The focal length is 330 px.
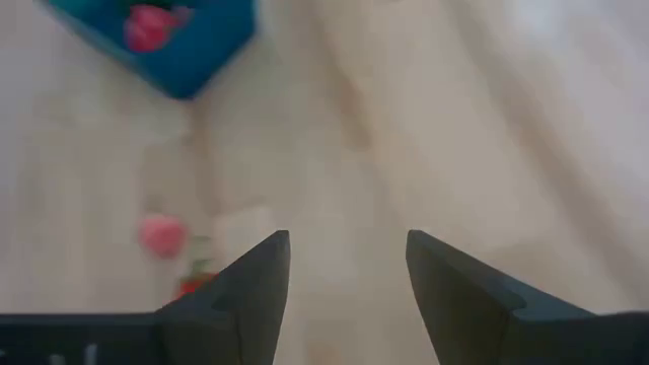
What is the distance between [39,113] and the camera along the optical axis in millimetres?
290

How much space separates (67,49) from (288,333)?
0.34 meters

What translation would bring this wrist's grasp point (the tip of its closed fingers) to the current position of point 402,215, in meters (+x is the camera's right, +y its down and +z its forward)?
(0.050, 0.005, 0.138)

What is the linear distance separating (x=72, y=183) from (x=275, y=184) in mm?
167

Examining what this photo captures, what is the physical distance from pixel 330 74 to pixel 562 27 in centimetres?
21.9

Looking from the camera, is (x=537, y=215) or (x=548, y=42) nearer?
(x=537, y=215)

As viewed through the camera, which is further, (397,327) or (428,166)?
(428,166)

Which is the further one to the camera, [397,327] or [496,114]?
[496,114]

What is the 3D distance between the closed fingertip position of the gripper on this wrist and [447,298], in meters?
0.04

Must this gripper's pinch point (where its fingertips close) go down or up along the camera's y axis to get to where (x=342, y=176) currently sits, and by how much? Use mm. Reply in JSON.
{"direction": "up", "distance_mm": 24}

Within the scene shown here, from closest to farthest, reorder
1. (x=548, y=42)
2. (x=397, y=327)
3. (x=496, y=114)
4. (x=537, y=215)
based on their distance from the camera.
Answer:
(x=397, y=327), (x=537, y=215), (x=496, y=114), (x=548, y=42)

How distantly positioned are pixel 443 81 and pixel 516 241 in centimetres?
14.4

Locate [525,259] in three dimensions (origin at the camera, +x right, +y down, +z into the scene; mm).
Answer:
(147, 54, 233)

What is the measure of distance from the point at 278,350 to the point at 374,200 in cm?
12.6

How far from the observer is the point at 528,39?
0.29m

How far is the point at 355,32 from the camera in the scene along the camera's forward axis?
0.30 metres

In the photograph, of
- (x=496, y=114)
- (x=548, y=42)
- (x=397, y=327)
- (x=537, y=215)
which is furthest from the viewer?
(x=548, y=42)

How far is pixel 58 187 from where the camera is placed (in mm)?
264

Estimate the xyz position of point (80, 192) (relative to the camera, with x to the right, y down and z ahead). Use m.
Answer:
(-0.195, 0.006, 0.262)

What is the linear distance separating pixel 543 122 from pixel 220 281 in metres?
0.29

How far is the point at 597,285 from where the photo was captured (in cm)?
22.6

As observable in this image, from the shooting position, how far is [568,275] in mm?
228

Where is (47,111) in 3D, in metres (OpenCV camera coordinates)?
(-0.246, -0.066, 0.291)

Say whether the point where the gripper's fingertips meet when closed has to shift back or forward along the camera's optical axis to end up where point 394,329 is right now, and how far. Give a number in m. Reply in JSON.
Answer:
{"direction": "forward", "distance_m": 0.113}

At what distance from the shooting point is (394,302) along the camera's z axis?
0.23 meters

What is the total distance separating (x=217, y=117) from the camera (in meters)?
0.28

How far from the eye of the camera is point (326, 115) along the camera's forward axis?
277 millimetres
